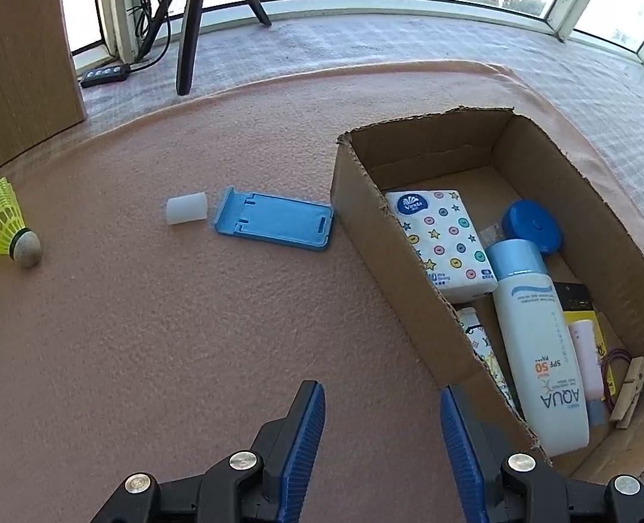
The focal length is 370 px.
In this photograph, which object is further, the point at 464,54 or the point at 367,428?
the point at 464,54

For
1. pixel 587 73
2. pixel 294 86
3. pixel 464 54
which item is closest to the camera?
pixel 294 86

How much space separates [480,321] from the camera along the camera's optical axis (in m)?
0.212

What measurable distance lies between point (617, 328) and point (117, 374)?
35.5 centimetres

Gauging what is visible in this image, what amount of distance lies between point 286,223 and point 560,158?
214 mm

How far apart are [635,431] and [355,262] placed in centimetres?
22.8

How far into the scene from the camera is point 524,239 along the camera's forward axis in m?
0.234

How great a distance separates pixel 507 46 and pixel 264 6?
1.359 feet

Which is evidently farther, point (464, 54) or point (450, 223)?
point (464, 54)

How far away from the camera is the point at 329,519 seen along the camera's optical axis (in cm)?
15.5

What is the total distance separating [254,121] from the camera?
306 millimetres

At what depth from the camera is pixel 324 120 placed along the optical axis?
31.3 cm

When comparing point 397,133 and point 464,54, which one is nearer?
point 397,133

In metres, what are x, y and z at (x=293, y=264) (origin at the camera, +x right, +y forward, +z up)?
(-0.018, 0.234, -0.002)

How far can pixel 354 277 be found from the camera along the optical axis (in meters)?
0.232

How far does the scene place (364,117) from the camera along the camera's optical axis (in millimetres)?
321

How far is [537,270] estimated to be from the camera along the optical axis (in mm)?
206

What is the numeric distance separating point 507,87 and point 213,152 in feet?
1.231

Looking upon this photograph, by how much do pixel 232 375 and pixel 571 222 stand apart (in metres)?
0.267

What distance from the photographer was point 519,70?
452 mm

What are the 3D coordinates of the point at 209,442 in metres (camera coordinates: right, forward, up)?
(-0.064, 0.173, -0.095)

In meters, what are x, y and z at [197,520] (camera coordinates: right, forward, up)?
(-0.028, 0.057, -0.050)

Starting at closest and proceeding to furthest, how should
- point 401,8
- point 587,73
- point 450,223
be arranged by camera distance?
point 450,223 → point 401,8 → point 587,73
